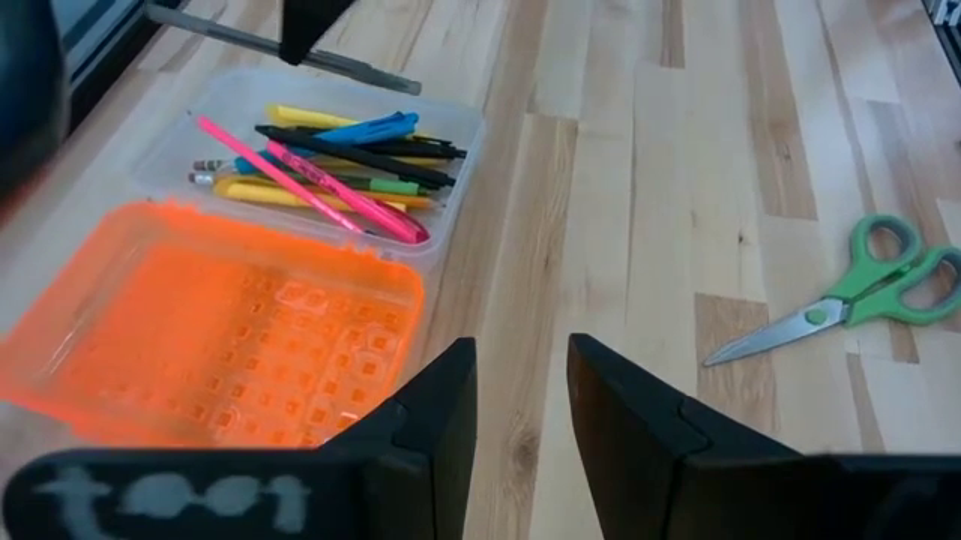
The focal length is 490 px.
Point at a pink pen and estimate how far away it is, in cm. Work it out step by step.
Location: (379, 212)
Edges: (267, 151), (424, 239)
Size in pixels = √((424 − 267)² + (239 − 151)²) = 180 px
Real size ≈ 12.7 cm
Distance = focal length × real size / size in pixels = 490 × 12.7 / 180 = 34.6 cm
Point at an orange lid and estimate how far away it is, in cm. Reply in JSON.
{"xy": [215, 335], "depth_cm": 29.7}
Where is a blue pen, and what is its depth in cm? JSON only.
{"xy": [395, 126], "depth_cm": 35.4}
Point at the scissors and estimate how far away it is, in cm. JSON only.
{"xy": [862, 299], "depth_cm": 30.7}
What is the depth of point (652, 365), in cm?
29.2
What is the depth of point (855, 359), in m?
0.293
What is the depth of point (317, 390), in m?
0.280
